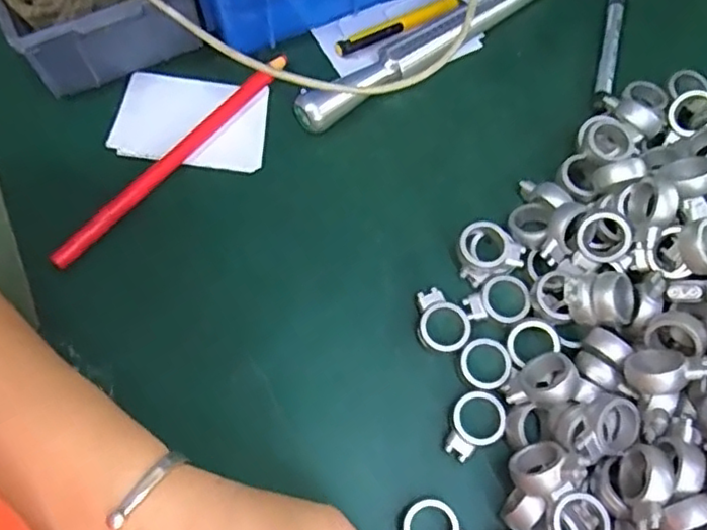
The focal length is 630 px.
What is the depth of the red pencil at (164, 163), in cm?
34.5
